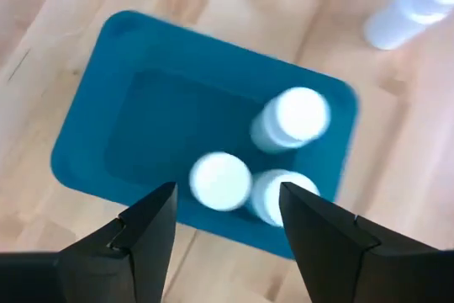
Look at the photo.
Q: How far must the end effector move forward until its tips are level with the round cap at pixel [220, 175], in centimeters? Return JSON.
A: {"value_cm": 6.0}
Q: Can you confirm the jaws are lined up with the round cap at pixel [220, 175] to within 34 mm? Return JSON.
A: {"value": true}
